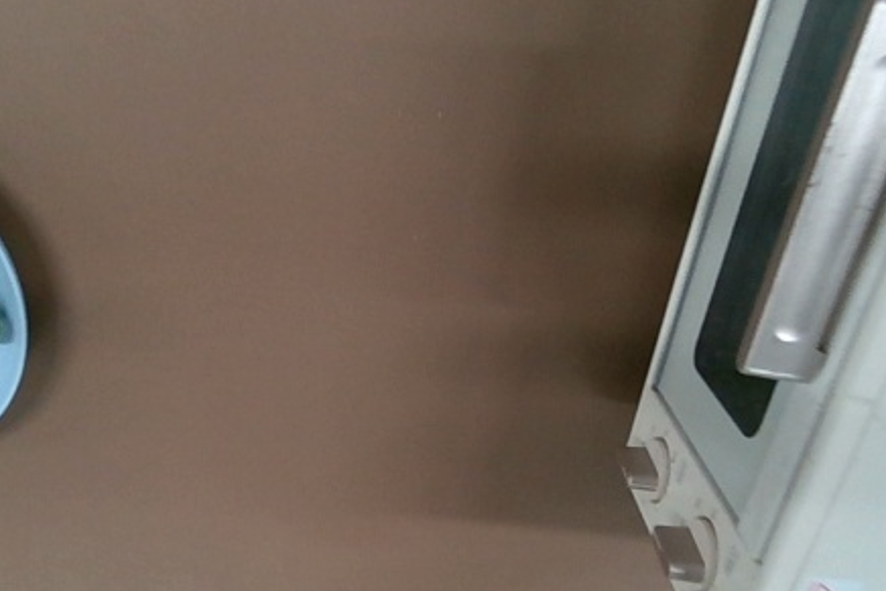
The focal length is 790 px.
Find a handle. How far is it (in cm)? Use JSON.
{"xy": [846, 183], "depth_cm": 26.1}
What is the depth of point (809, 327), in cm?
28.4
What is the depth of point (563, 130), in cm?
44.1
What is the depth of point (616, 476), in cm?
54.3
